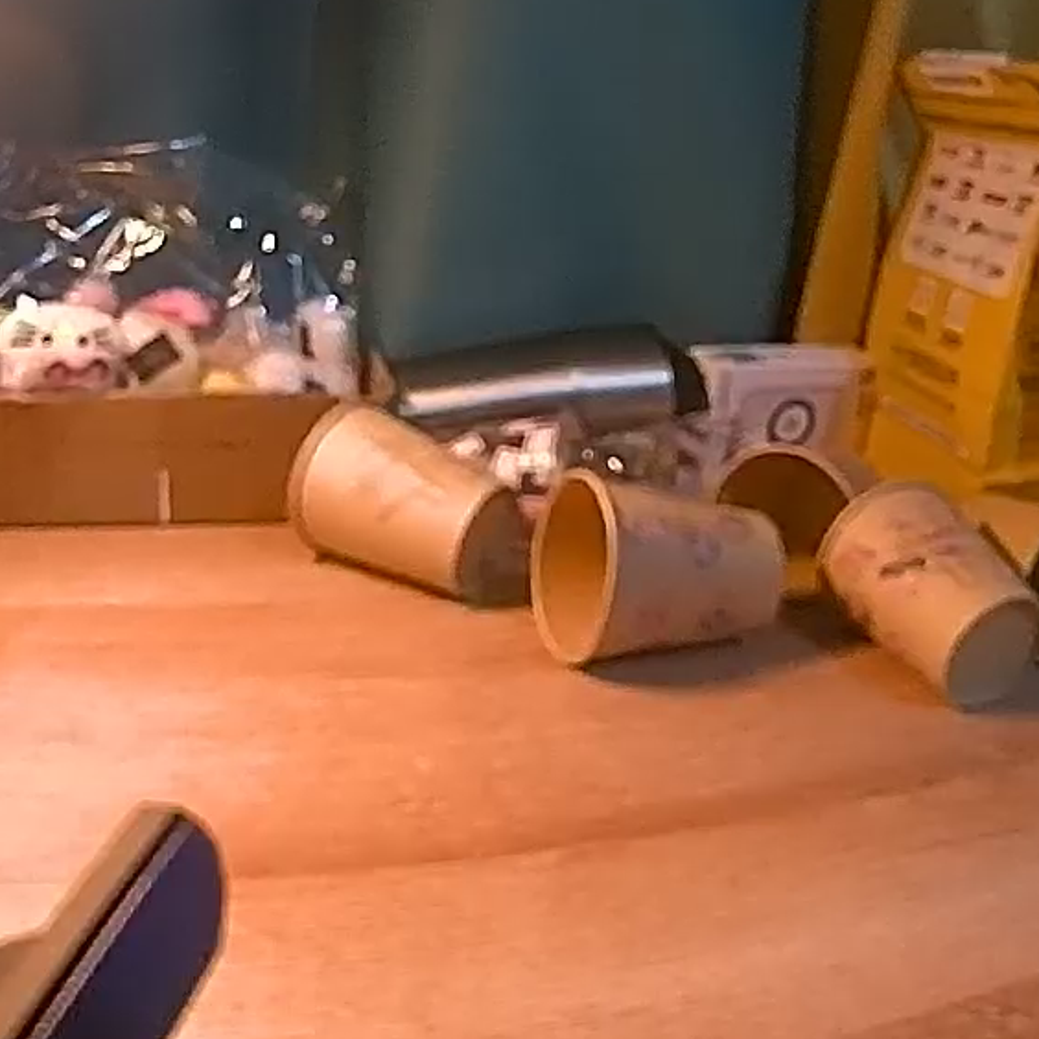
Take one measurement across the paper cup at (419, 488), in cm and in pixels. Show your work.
True size ≈ 6.0 cm
Edges: (391, 574), (435, 441)
Size in pixels = √((435 − 391)² + (574 − 441)²) = 140 px
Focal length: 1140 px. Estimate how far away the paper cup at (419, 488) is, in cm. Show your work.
Depth = focal length × true size / size in pixels = 1140 × 6.0 / 140 = 48.9 cm
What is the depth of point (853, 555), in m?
0.466
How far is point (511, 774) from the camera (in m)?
0.366
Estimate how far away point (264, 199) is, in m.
0.556
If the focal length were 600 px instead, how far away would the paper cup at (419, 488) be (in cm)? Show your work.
Depth = focal length × true size / size in pixels = 600 × 6.0 / 140 = 25.7 cm
